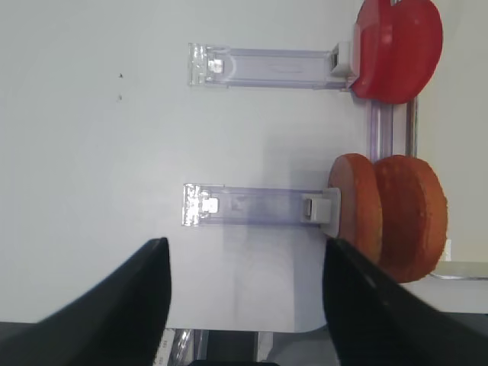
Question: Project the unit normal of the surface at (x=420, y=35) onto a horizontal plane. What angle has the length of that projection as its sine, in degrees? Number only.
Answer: 32

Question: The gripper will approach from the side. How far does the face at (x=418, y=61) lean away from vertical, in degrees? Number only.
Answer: 63

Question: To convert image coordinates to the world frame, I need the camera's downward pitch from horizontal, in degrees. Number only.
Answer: 89

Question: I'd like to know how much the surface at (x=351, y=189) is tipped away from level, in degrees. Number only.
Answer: 87

